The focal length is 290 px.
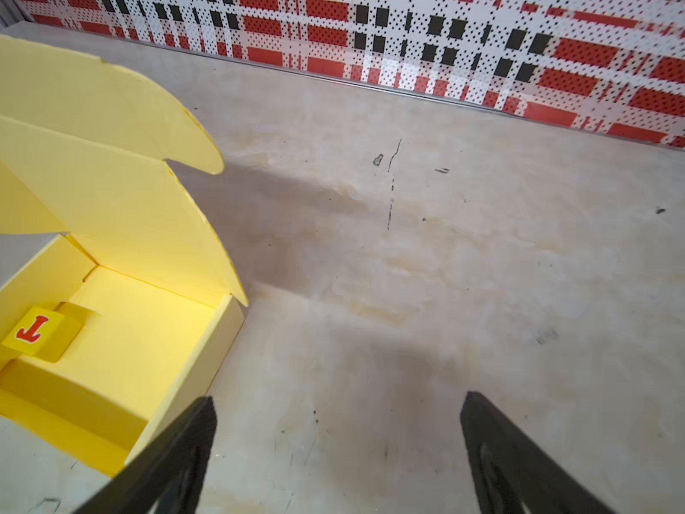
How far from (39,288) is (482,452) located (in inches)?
11.67

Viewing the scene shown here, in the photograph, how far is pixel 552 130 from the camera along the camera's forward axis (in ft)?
1.289

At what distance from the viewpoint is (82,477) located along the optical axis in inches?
6.87

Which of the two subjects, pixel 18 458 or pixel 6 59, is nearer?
pixel 6 59

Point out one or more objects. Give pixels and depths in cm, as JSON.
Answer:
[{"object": "small glossy yellow cube", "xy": [34, 330], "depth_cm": 19.8}]

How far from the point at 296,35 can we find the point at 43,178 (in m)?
0.442

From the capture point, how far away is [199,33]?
509mm

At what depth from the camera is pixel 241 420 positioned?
19.5 cm

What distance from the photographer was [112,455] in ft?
0.561

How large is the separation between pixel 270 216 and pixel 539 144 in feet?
1.148

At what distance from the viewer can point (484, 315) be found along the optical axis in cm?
24.5

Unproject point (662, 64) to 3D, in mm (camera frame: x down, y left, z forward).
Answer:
(-223, -395, 361)

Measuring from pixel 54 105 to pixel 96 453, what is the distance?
0.581ft

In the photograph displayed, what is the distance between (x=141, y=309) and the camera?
23.2 cm

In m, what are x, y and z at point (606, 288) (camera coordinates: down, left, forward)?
(0.026, -0.235, 0.265)

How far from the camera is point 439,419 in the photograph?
0.663ft

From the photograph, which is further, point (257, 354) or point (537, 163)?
point (537, 163)

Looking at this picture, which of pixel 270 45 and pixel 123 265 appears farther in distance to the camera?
pixel 270 45
